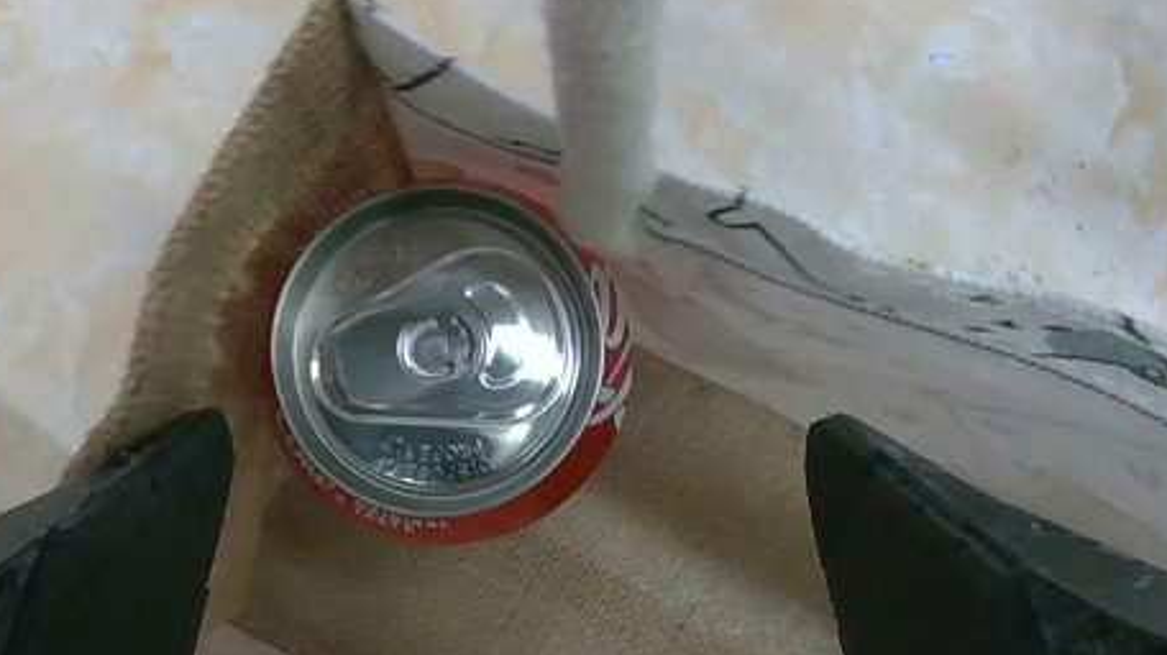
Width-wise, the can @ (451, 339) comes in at 5.7 cm.
